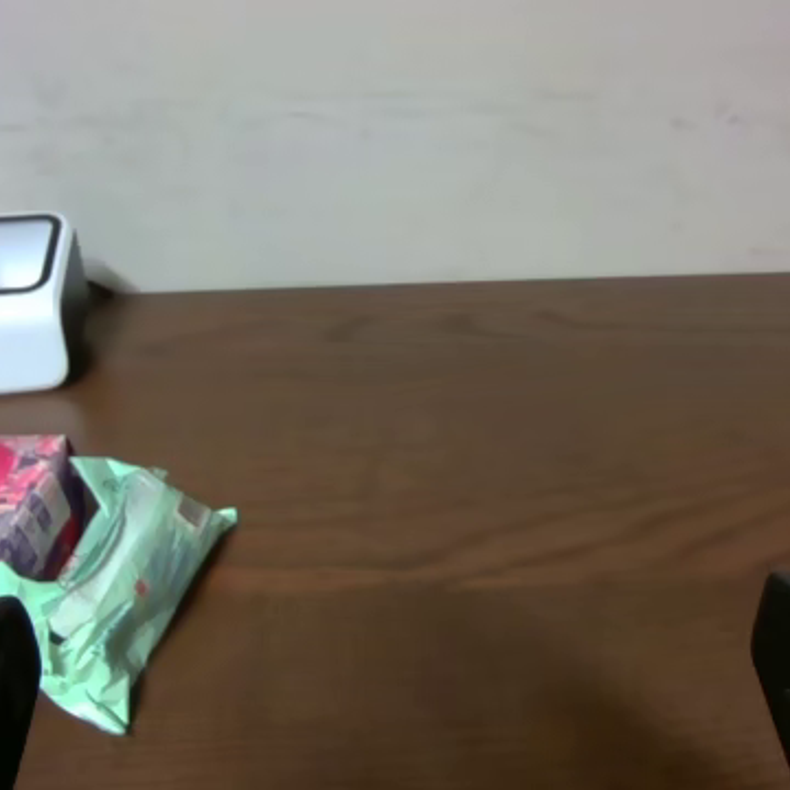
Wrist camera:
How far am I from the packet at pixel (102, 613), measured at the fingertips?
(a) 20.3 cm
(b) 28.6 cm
a
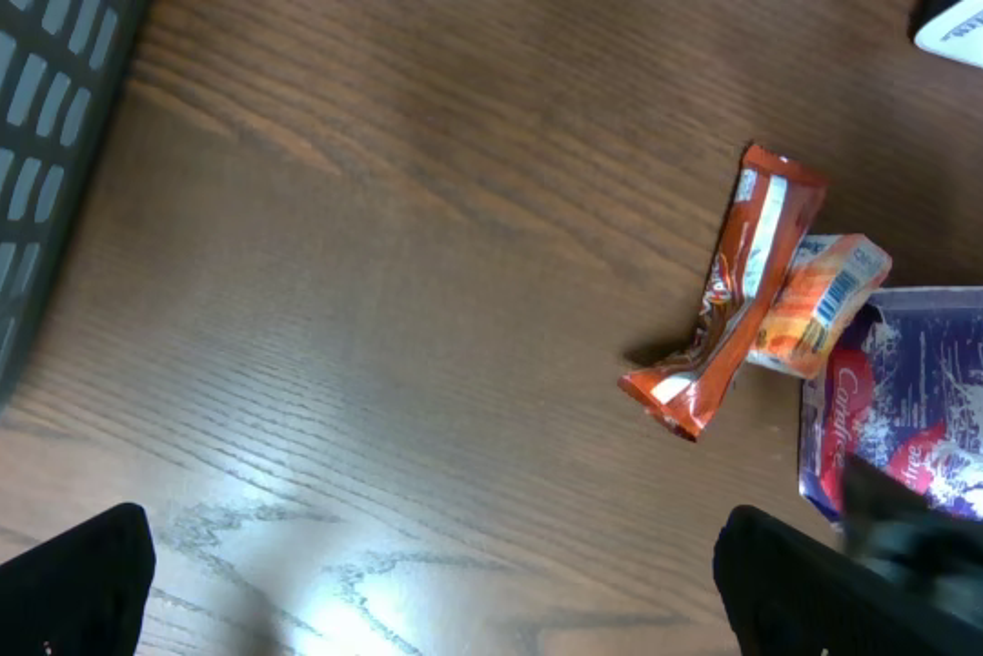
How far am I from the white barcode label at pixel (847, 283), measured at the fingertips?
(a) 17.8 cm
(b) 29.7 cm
b
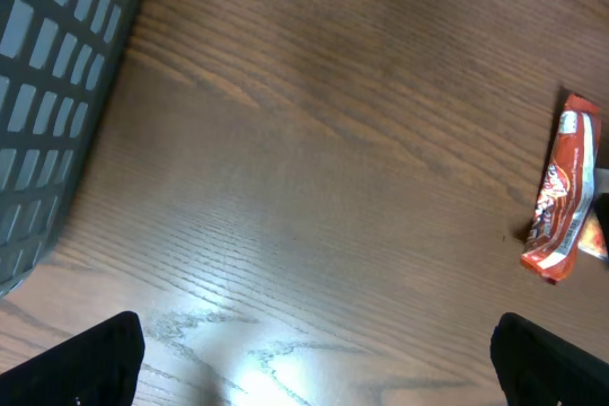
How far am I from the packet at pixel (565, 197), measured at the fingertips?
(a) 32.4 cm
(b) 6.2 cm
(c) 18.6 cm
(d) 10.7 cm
a
